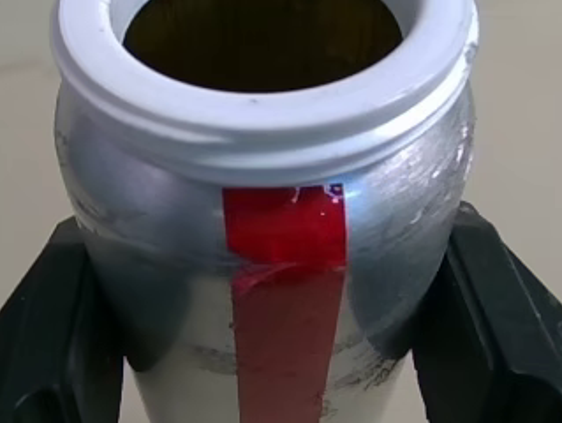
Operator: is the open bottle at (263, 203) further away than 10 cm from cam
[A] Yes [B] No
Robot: [B]
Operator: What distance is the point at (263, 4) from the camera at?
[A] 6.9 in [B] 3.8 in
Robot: [B]
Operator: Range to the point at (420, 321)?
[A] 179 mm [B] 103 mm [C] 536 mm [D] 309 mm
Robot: [B]
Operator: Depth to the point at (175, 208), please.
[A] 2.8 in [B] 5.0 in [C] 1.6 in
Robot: [A]
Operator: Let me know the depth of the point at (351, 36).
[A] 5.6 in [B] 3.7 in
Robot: [B]
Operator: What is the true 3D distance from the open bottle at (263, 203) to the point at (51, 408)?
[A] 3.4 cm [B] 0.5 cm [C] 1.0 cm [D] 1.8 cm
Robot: [A]
